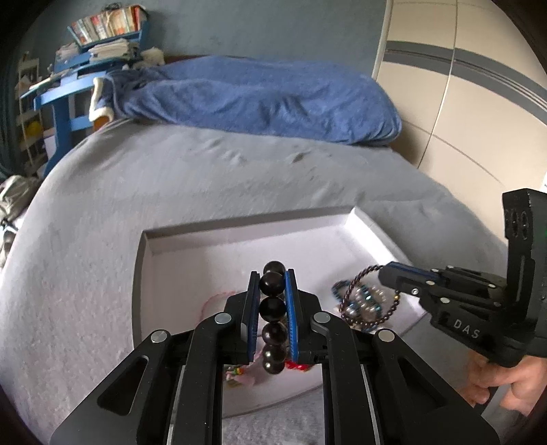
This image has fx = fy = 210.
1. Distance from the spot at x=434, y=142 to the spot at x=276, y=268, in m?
I'd say 1.575m.
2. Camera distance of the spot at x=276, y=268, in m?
Its depth is about 0.121m.
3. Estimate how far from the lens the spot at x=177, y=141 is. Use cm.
Depth: 51.9cm.
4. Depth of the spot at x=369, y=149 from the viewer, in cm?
81.8cm.
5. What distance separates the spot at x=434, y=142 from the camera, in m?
About 1.063m.
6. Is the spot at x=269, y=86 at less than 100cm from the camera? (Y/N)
Y
